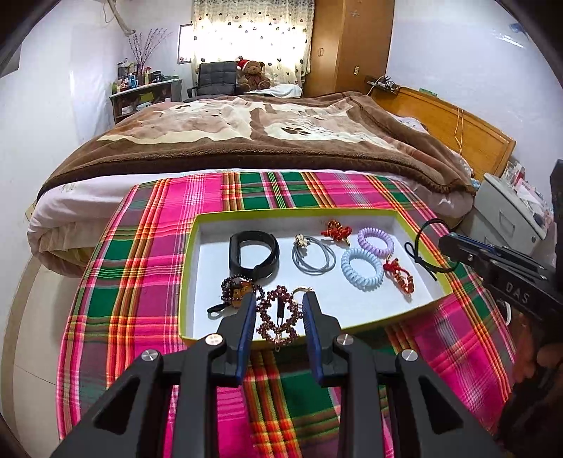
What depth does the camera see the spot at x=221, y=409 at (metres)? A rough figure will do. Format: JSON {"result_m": 0.13}
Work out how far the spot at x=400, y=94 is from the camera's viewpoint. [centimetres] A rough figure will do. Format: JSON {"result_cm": 129}
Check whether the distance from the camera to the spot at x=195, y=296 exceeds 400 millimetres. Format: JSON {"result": false}
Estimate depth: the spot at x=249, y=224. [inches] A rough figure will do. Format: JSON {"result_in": 10}
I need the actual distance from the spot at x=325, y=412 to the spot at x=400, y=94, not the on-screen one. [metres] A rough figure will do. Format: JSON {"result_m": 2.06}
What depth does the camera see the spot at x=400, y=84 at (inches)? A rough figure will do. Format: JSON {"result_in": 50}
